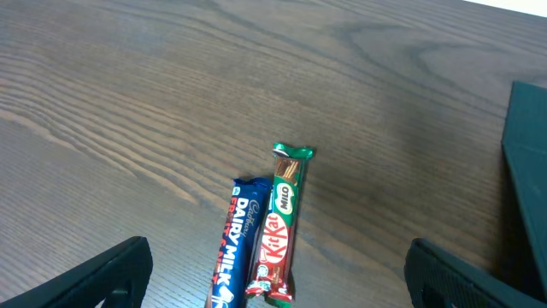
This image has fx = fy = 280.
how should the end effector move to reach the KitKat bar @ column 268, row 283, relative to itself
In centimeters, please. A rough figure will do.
left by 0cm, then down by 12cm, then forward by 9cm

